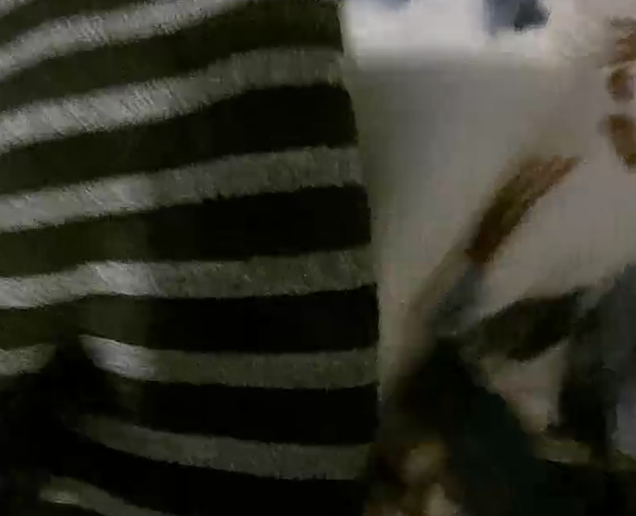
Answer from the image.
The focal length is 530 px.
Next, the distance between the point at (632, 98) and the surface at (115, 199).
Answer:
~10.4 centimetres
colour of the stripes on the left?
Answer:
black and light grey
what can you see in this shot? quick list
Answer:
Striped fabric on the left, a pale surface with brown marks on the right, and some blurry dark shapes at lower right.
Can you tell how far the point at (632, 98) is from the camera?
Answer:
Around 9.0 centimetres.
Determine whether the surface at (577, 203) is positioned at a distance of less than 5.3 centimetres from the camera. (Y/N)
Answer:
N
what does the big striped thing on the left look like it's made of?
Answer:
It looks like soft woven or knit fabric.
